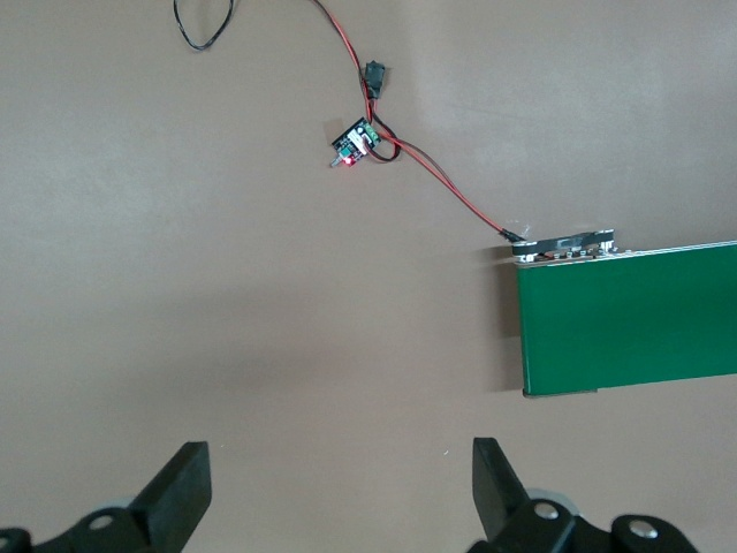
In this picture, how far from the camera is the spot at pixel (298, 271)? 55.9 centimetres
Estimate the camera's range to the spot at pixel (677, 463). 59.3 centimetres
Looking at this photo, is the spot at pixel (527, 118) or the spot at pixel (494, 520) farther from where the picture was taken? the spot at pixel (527, 118)
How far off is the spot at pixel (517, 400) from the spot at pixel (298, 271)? 32.9 centimetres
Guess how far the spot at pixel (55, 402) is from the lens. 59.7 centimetres
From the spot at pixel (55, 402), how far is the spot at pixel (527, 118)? 71.0 centimetres
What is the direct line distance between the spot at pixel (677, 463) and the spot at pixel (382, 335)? 43.3 centimetres
